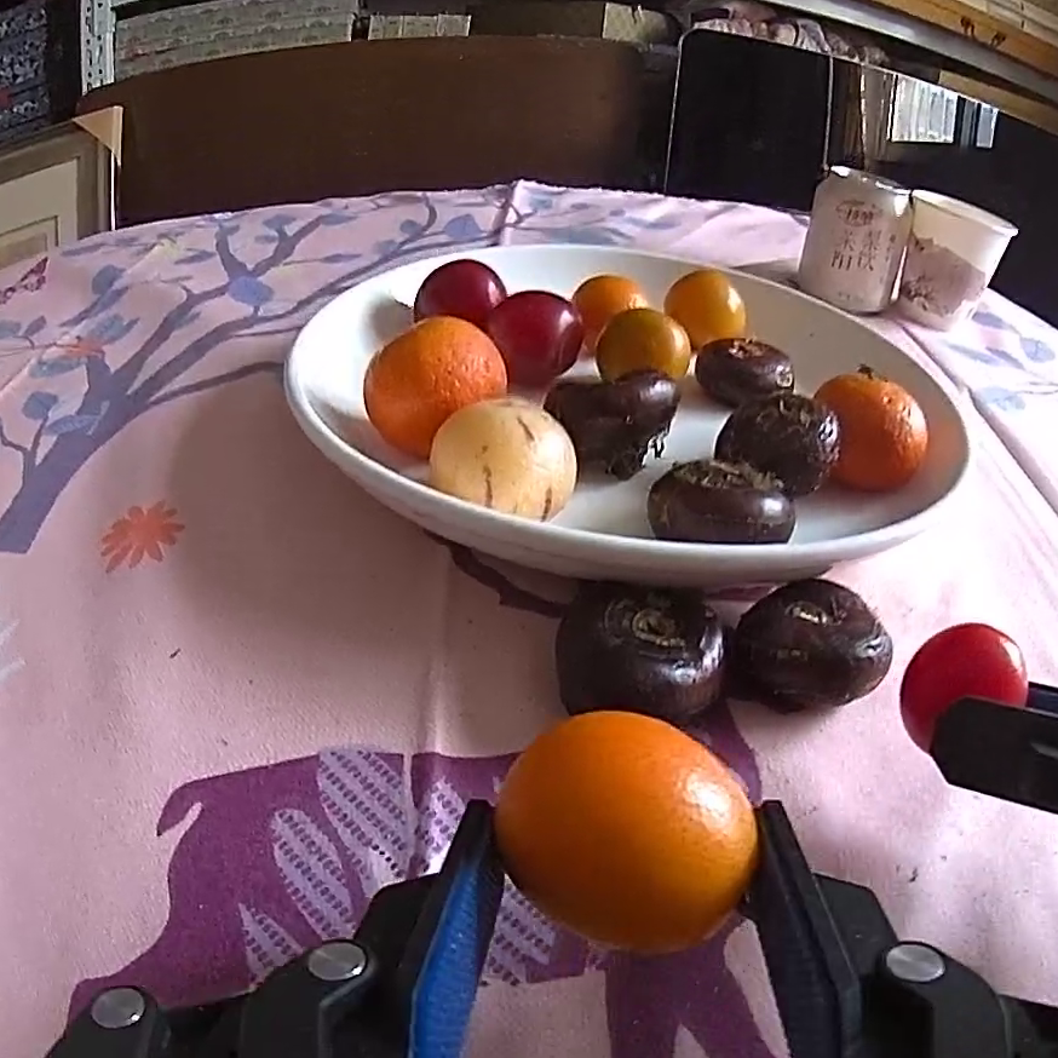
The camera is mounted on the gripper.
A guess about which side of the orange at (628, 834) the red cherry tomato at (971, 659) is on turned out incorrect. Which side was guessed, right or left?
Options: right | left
left

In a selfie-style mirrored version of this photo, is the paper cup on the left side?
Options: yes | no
yes

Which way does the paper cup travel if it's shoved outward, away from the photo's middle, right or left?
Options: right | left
right

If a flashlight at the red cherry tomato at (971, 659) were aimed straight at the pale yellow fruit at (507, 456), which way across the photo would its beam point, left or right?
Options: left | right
left

